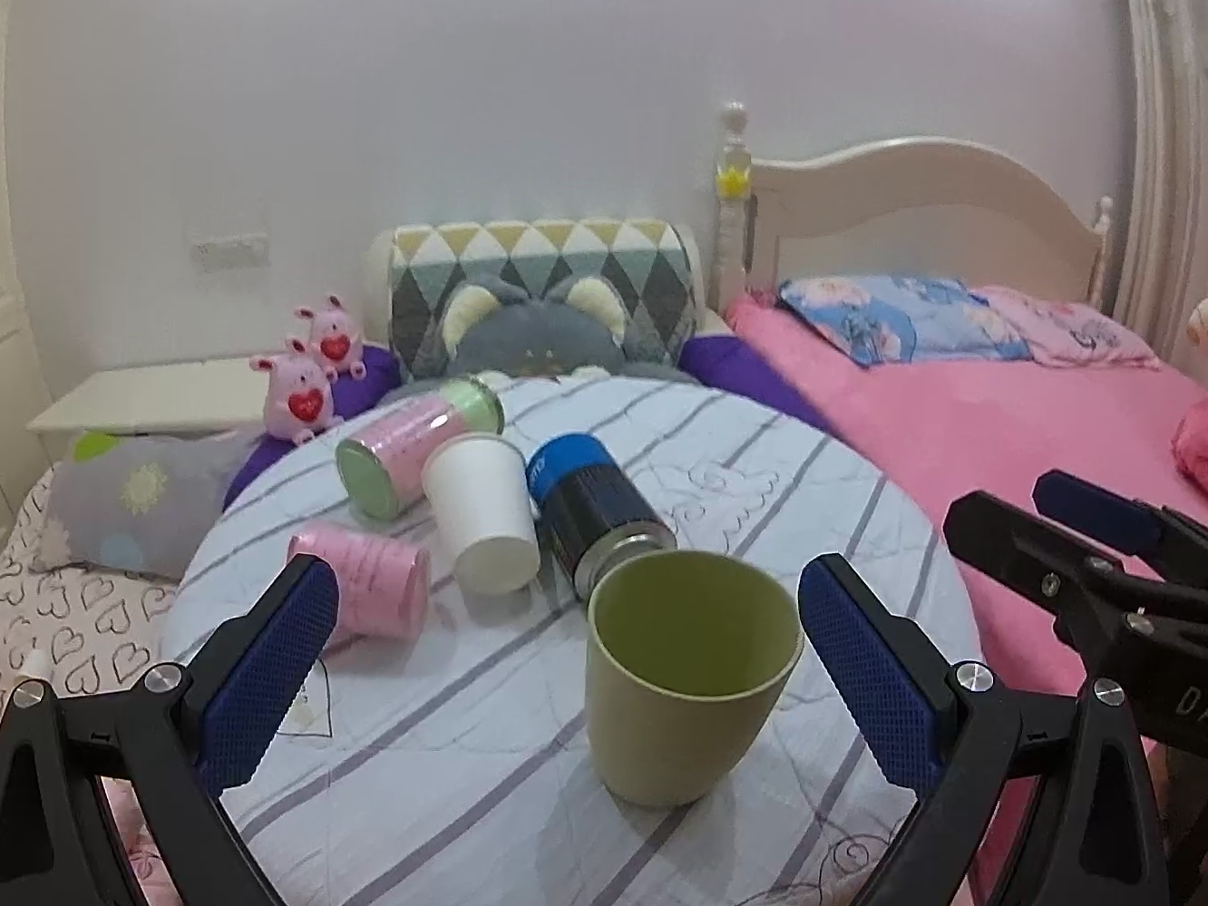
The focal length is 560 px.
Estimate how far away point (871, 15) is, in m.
1.06
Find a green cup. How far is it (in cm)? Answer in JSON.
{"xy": [695, 638], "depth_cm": 21.6}
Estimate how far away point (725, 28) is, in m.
1.09
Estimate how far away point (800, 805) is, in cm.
18.3
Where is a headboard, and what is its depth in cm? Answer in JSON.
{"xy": [906, 204], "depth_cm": 127.6}
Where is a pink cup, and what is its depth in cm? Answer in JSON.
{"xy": [383, 577], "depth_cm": 26.6}
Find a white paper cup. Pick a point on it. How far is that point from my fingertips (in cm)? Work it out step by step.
Where the fingertips would meet: at (563, 544), depth ≈ 13.1 cm
White paper cup: at (473, 479), depth ≈ 33.4 cm
Forward = object depth - fingertip depth = 33.4 - 13.1 = 20.3 cm
Right of the fingertips ≈ -5.5 cm
Down from the fingertips ≈ 1.4 cm
Straight-line distance = √(forward² + right² + down²) = √(20.3² + (-5.5)² + 1.4²) = 21.1 cm
